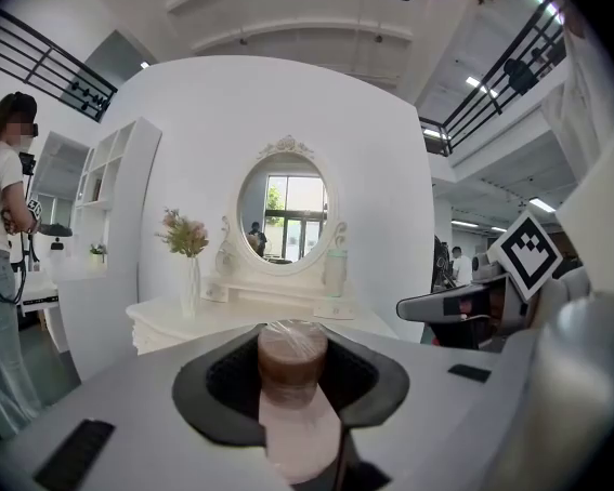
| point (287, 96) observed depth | 31.8 inches |
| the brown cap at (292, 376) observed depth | 3.0 inches |
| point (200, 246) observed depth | 19.3 inches |
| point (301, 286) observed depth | 29.6 inches |
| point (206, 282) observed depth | 25.3 inches |
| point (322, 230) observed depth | 30.4 inches |
